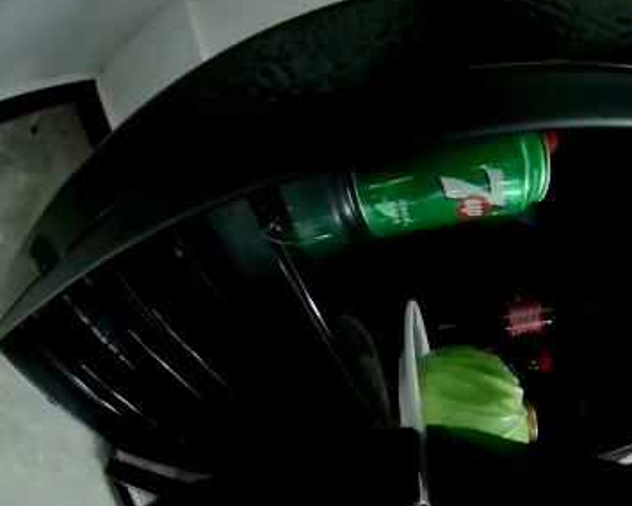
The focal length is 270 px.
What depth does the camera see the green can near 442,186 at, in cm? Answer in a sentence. Seen from the camera, the green can near 442,186 lies at a depth of 12.2 centimetres.
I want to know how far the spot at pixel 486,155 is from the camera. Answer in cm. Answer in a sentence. In this image, the depth of the spot at pixel 486,155 is roughly 11.1 centimetres.
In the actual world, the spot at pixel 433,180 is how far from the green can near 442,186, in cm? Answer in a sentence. The actual distance between the spot at pixel 433,180 and the green can near 442,186 is close to 0.5 centimetres.
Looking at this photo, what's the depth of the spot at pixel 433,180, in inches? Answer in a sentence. Looking through the camera, the spot at pixel 433,180 is about 4.8 inches away.
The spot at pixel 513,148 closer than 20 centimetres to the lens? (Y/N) Y
